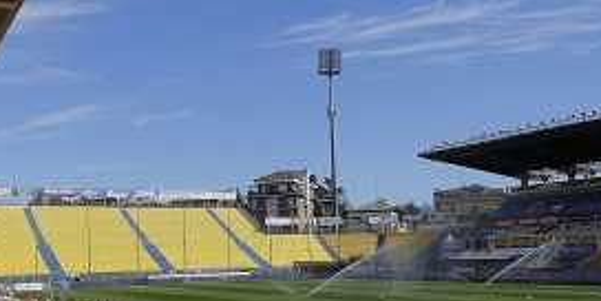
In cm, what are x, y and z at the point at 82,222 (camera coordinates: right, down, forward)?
(-1720, 570, 6398)

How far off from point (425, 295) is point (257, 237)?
111ft

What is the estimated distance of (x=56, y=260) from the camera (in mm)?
57442

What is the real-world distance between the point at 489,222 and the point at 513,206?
2.25 metres

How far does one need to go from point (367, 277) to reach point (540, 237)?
1031cm

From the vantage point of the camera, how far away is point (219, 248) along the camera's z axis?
218ft

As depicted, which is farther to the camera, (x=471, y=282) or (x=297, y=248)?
(x=297, y=248)

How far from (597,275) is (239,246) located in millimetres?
30165

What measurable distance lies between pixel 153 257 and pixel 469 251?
22.8 meters

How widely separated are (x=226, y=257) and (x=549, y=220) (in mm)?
24128

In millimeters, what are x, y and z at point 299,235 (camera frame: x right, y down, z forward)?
(-220, 7418, 72859)

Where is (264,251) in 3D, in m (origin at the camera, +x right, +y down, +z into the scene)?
(-3.09, 8.33, 68.81)

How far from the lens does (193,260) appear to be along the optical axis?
63641mm

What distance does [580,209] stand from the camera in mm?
53361

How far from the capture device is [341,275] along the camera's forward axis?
2094 inches

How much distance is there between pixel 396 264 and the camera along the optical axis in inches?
2202

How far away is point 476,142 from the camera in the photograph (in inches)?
2077

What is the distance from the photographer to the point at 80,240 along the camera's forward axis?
200 ft

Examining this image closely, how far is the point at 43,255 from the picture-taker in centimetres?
5718
